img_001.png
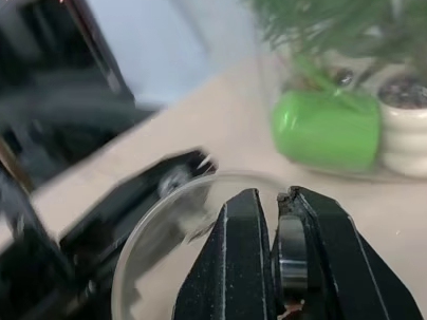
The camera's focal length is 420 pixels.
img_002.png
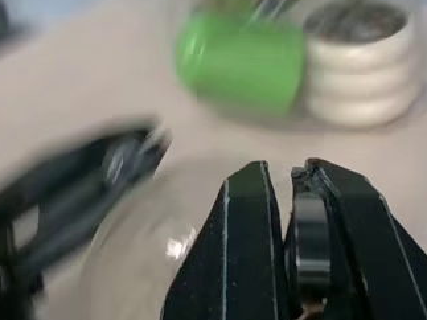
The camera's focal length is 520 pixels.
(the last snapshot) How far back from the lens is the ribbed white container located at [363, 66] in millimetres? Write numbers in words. three hundred fifty millimetres
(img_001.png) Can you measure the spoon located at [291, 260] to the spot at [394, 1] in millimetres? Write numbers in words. two hundred fifty-four millimetres
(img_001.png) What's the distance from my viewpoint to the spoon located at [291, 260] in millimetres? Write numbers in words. sixty-six millimetres
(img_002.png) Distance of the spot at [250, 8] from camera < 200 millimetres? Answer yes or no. no
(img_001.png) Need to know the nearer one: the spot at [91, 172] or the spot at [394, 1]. the spot at [394, 1]
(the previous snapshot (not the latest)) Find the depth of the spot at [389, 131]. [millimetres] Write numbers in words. three hundred forty-one millimetres
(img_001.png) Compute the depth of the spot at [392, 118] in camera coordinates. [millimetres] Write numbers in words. three hundred thirty-two millimetres
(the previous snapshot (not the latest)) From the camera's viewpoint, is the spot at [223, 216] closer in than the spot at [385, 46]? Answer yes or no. yes
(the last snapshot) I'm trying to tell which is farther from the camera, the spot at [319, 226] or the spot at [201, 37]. the spot at [201, 37]
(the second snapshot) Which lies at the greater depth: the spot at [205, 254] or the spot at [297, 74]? the spot at [297, 74]
